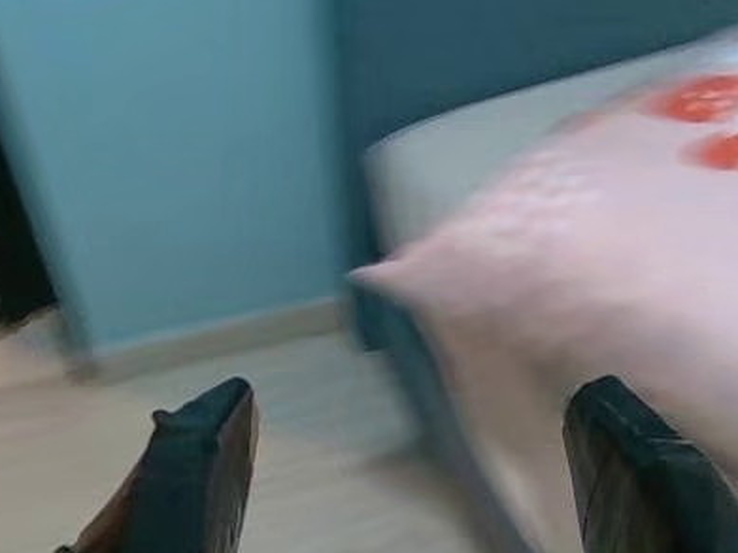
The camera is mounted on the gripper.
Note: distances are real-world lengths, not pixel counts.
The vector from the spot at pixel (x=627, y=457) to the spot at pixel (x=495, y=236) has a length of 0.424 metres.
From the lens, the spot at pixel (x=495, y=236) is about 0.504 metres away.
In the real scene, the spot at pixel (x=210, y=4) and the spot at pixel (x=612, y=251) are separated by 0.651 metres, point to point.
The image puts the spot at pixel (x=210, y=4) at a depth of 0.930 metres.
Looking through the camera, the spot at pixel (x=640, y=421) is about 0.090 metres away.
